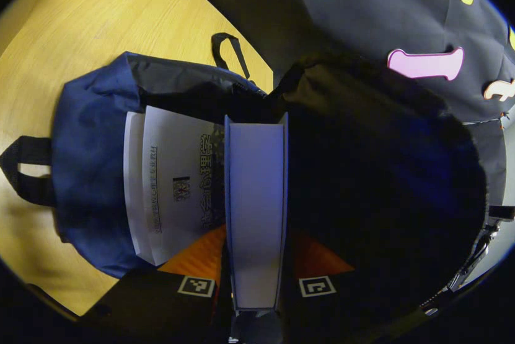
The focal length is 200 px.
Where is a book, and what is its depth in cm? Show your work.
Position in the image: (256, 141)
Endpoints: (225, 212), (286, 212)
Size in the image = 286 - 225 = 61 px
Real size ≈ 3.4 cm
Distance = focal length · real size / size in the image = 200 · 3.4 / 61 = 11.1 cm
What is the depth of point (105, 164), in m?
0.136
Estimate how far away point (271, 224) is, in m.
0.103
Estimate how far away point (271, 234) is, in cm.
10.3
